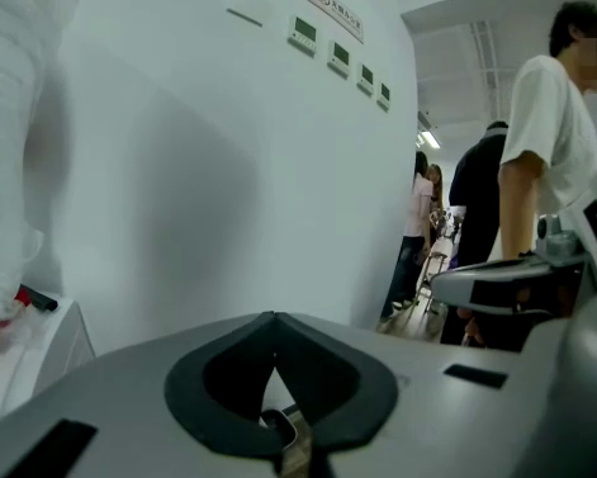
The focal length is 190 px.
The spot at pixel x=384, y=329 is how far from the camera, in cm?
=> About 165.0 cm.
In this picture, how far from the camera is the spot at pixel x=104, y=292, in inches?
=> Around 9.4 in.
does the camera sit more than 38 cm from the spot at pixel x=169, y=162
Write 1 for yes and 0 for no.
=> 0
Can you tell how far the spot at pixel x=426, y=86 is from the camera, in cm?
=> About 274.0 cm.
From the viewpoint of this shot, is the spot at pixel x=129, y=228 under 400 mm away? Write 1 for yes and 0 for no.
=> 1
